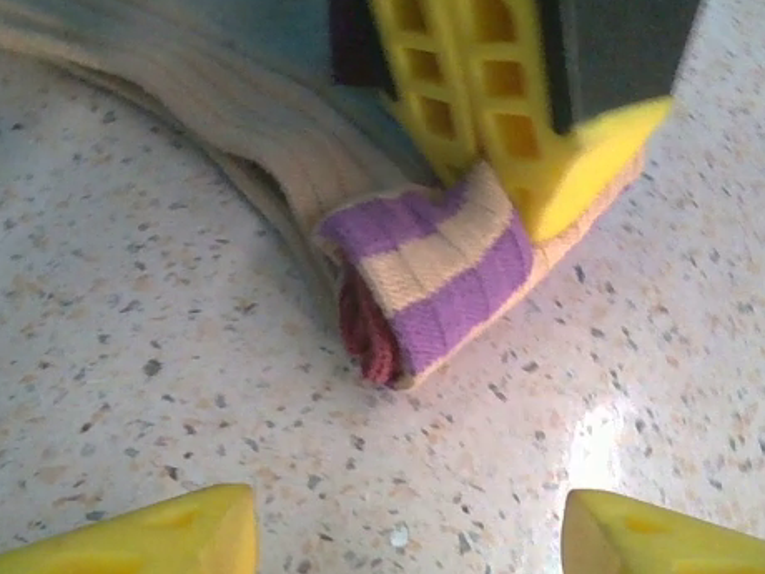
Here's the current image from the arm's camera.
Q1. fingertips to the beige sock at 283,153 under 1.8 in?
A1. No

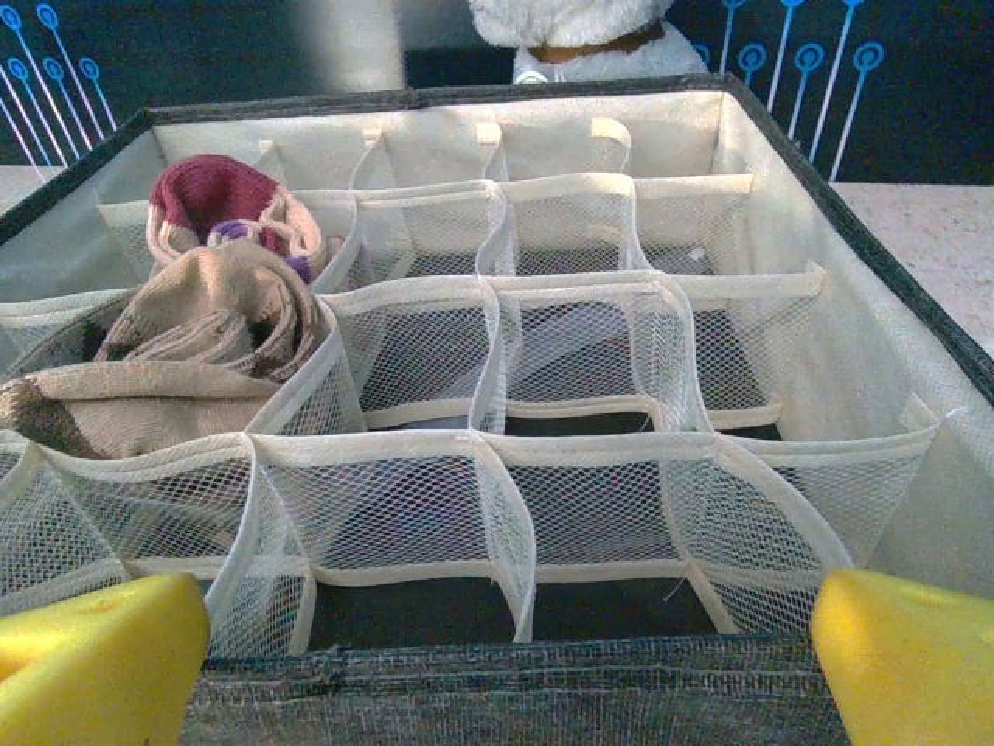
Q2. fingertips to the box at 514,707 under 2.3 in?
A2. Yes

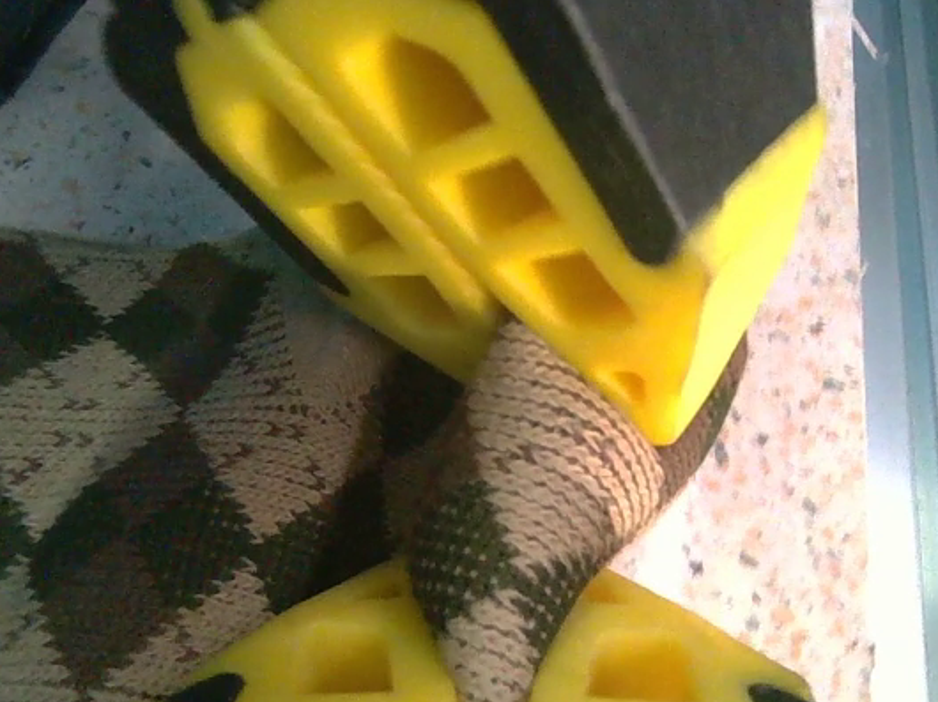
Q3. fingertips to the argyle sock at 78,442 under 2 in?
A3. No

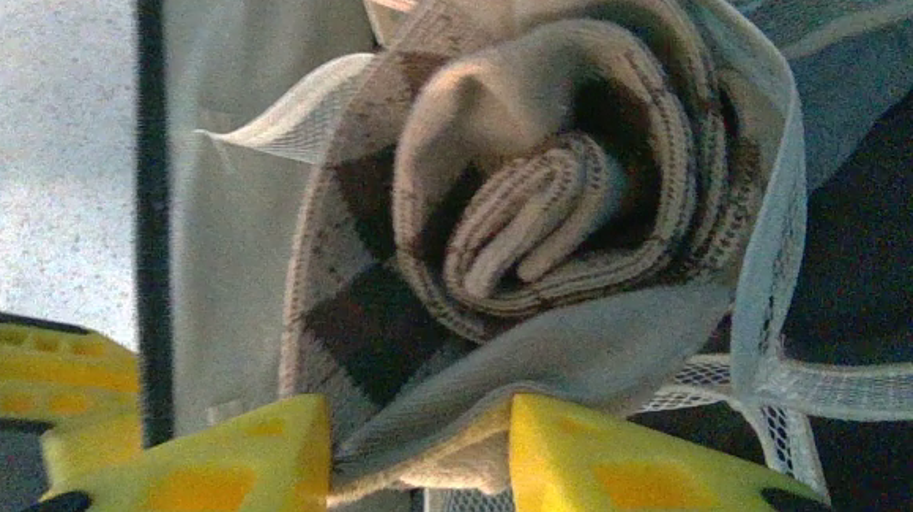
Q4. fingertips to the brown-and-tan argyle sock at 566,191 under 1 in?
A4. No

